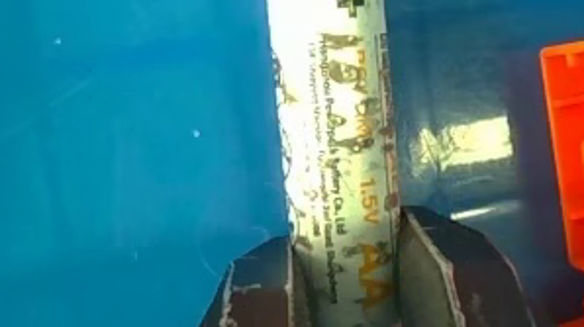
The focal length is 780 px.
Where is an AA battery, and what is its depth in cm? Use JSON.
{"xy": [334, 134], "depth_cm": 9.4}
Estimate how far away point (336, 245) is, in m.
0.096
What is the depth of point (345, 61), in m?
0.095
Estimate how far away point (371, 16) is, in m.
0.097
